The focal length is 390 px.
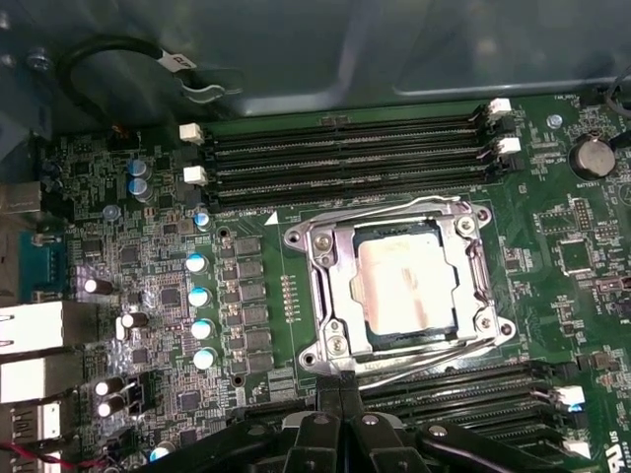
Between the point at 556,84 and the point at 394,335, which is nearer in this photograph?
the point at 394,335

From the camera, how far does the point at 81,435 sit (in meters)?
0.161

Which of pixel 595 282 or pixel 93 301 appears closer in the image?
pixel 93 301

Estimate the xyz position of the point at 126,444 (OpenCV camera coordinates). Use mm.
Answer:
(-76, 83, 157)

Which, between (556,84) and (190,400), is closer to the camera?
(190,400)

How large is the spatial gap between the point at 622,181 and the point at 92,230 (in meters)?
0.267

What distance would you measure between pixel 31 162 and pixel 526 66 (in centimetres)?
23.6

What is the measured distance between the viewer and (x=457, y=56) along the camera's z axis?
6.72 inches

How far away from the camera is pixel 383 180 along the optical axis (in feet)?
0.627

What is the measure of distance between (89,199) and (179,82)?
0.069 m

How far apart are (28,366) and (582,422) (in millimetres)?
219

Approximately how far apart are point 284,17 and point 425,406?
0.549ft

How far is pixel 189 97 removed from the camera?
0.172 metres

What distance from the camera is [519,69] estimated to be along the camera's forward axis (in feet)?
0.613

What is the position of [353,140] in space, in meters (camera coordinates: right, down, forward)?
(0.020, -0.050, 0.194)

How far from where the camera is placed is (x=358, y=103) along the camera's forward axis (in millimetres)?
199

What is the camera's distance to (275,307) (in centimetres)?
17.8

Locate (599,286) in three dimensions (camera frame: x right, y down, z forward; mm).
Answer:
(143, 23, 193)

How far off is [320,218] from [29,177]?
133 millimetres

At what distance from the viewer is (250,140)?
0.187 m

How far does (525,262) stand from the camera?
0.630 ft
